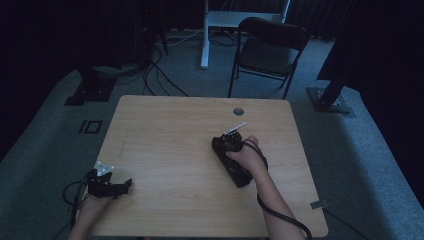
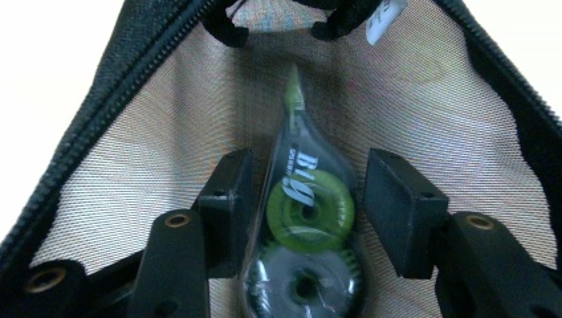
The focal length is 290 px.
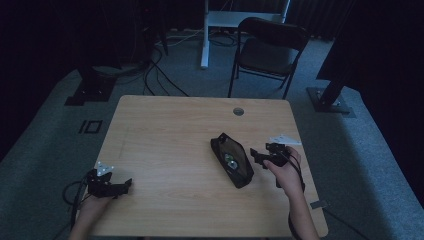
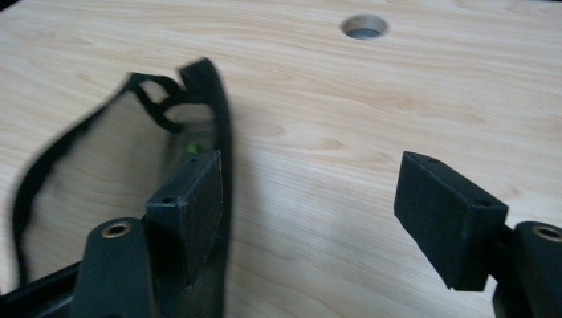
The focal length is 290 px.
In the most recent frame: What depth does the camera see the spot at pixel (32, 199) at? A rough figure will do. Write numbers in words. Twenty-three centimetres
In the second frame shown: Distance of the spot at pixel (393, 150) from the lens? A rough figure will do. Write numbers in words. Thirteen centimetres
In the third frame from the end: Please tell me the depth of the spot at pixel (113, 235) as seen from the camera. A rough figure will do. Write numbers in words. Thirteen centimetres
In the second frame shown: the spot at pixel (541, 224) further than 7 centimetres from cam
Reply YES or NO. YES
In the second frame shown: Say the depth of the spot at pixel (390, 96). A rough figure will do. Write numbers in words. Thirteen centimetres
